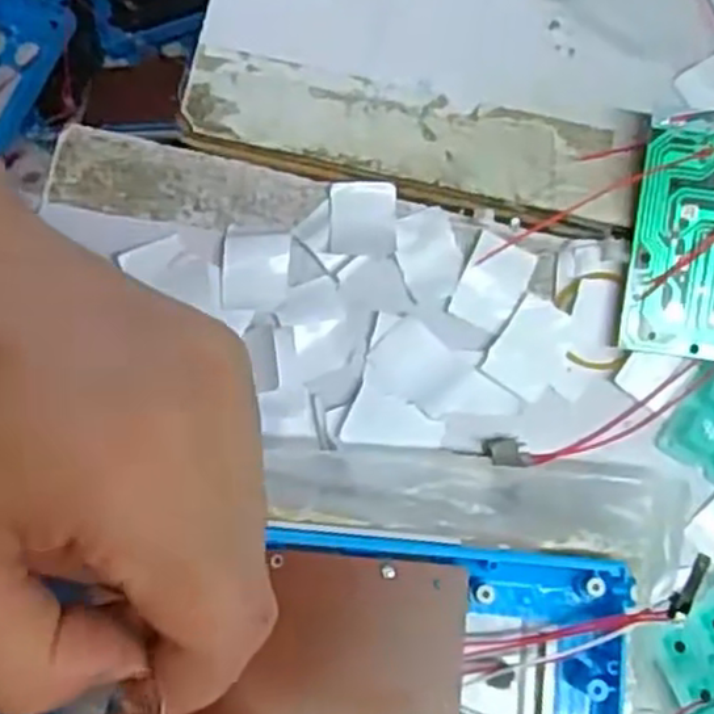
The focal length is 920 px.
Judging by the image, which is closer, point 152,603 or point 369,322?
point 152,603

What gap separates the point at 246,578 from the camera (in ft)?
0.567

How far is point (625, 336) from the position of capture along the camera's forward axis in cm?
28.2

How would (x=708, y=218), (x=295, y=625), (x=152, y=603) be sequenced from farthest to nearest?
(x=708, y=218)
(x=295, y=625)
(x=152, y=603)

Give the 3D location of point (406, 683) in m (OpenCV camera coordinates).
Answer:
(0.012, 0.082, 0.229)

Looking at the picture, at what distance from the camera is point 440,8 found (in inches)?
11.76

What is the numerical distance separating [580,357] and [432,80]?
99 mm

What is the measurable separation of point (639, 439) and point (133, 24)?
1.872ft

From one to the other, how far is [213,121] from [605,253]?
128 mm

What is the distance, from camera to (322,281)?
0.951 feet

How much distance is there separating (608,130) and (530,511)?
12.5 centimetres

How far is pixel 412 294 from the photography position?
0.949ft

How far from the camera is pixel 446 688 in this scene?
0.229 m

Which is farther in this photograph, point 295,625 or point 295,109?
point 295,109

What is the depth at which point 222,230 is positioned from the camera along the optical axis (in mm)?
293

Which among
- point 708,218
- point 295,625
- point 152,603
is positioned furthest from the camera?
point 708,218

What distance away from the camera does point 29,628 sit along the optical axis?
0.177m

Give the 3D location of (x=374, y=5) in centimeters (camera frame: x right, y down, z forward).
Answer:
(0.6, -11.2, 29.7)

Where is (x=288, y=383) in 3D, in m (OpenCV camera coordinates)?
(-0.021, 0.008, 0.279)

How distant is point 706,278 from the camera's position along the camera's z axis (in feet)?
0.915

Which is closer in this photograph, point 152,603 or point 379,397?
point 152,603

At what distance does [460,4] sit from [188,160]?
0.101 m

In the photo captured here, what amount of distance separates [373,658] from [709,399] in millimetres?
131
